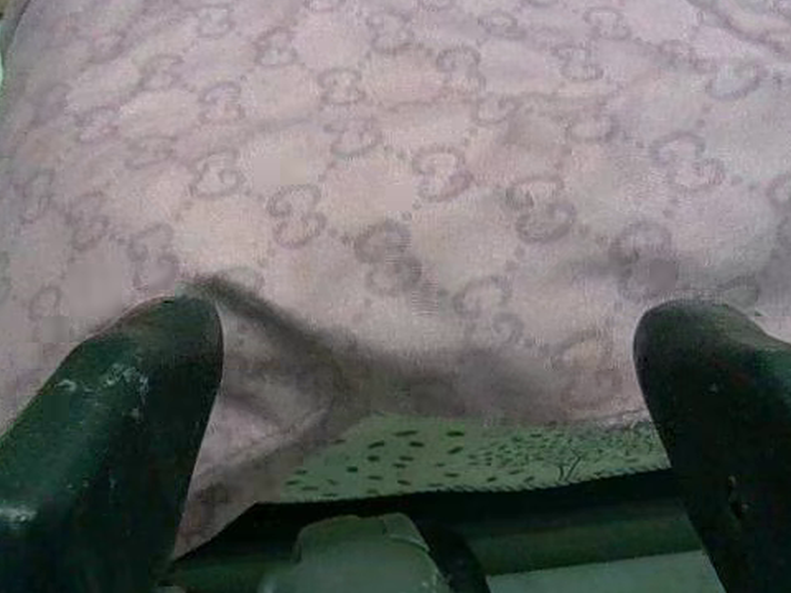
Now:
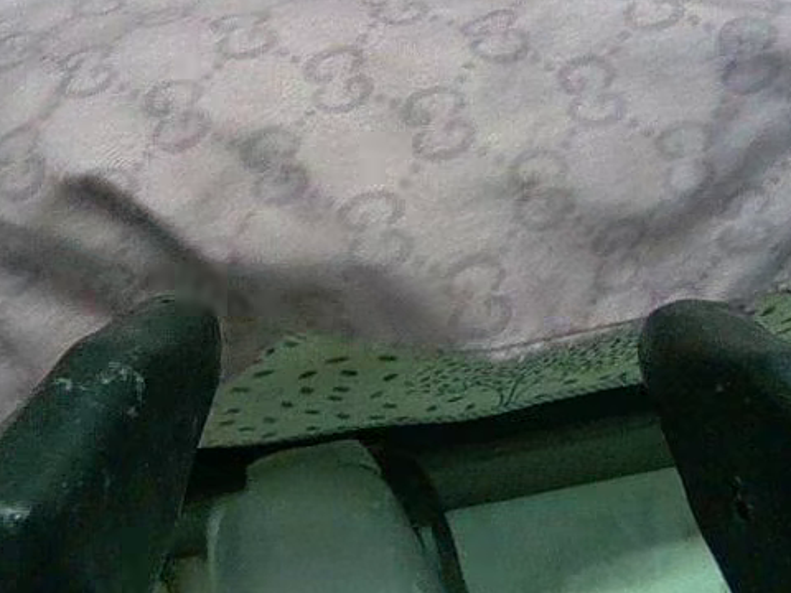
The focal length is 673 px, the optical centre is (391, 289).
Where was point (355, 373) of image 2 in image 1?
[422, 444]
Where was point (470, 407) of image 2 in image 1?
[529, 479]
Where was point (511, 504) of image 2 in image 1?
[560, 576]
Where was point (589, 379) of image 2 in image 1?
[651, 459]
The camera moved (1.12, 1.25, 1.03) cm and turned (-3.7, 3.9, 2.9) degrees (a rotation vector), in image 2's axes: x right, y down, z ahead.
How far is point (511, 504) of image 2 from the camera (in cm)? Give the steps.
In image 1: (560, 576)
Lens distortion: small
Without the rotation = (560, 576) rotated by (3.7, -3.9, -2.9) degrees = (521, 515)
Disparity in y = 515 - 504 = 11 px
Pixels from centre = 515 - 289 = 226 px
Depth = (focal length * move down - pixels from centre * move ahead) / disparity = (673 * 1.25 - 226 * 1.03) / 11 = (841.25 - 232.78) / 11 = 608.47 / 11 = 55.3 cm
